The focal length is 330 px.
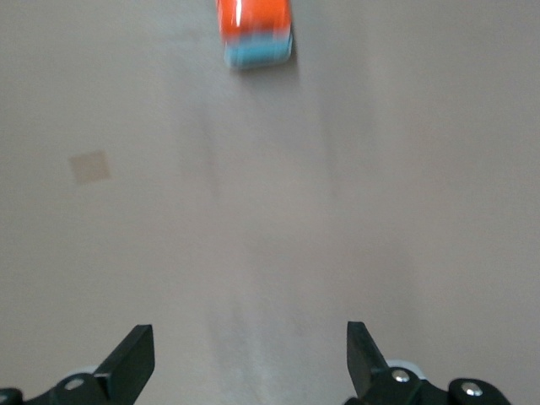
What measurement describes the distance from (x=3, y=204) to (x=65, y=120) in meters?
0.086

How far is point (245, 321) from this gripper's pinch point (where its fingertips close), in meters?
0.118

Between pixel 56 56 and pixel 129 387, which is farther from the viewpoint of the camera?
pixel 56 56

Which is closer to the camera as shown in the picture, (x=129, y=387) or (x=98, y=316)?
(x=129, y=387)

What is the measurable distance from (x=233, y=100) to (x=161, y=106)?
0.190ft

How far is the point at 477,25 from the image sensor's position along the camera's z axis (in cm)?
26.1

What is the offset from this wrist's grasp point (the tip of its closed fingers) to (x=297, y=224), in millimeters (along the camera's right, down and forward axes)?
(31, -47, 107)

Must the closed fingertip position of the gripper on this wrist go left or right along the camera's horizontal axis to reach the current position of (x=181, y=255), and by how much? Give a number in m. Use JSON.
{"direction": "left", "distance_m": 0.065}

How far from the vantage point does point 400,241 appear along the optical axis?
0.273 meters

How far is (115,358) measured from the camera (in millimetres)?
120

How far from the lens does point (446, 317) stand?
0.913 feet

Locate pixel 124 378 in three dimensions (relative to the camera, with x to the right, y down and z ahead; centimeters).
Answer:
(-5.5, 6.4, 12.1)

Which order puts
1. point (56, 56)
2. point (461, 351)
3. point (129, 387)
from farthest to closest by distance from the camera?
point (461, 351)
point (56, 56)
point (129, 387)

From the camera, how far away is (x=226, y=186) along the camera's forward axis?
26.8cm

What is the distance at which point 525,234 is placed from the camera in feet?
0.900

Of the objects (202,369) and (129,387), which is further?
(202,369)

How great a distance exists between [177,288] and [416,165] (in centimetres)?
22.3

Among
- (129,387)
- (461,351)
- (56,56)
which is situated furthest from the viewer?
(461,351)

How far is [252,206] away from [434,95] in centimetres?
17.4

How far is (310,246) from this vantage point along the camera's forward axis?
27.3 centimetres

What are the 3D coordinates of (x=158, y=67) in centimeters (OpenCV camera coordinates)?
(-9.2, -11.1, 26.0)

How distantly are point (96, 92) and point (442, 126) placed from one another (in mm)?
282

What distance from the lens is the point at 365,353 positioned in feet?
0.394

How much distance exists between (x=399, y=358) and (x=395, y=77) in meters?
0.237

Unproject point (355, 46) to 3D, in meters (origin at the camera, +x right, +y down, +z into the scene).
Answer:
(0.067, -0.128, 0.261)

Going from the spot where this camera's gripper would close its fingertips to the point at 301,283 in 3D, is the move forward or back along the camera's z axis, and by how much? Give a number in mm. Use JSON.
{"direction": "forward", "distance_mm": 110}

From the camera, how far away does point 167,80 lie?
0.261m
